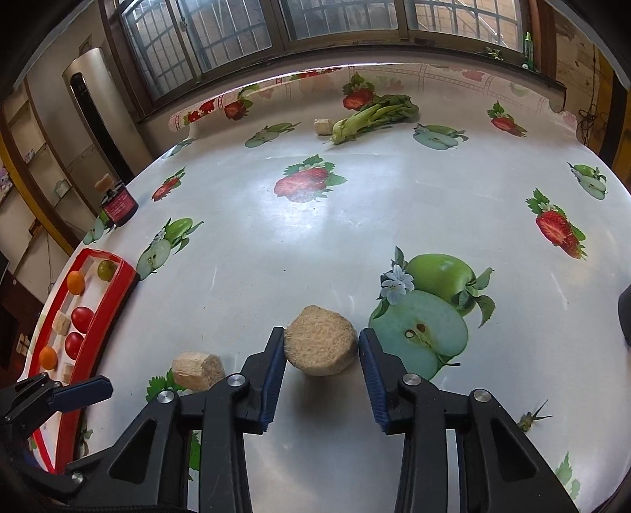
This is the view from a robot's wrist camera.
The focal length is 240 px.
> distance from camera to the point at (317, 300)?
About 15.4 centimetres
> How much distance separates the camera from the point at (262, 197)?
About 23.5 centimetres
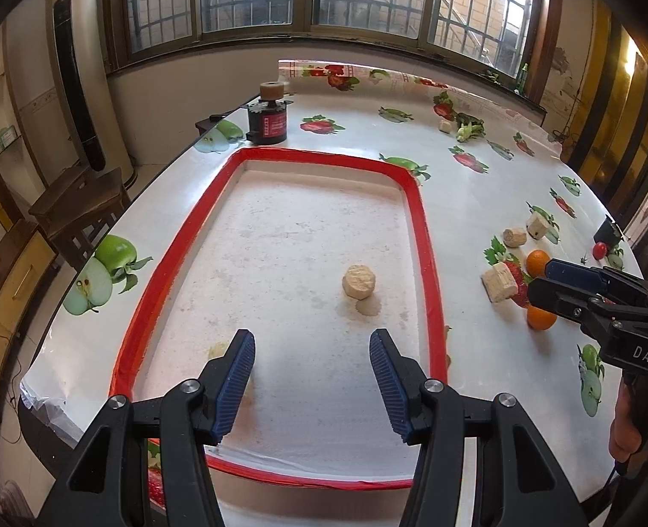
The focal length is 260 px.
> distance from camera to the point at (297, 229)?
About 24.1 centimetres
> How much distance separates the camera from the point at (147, 121)?
About 133.1 centimetres
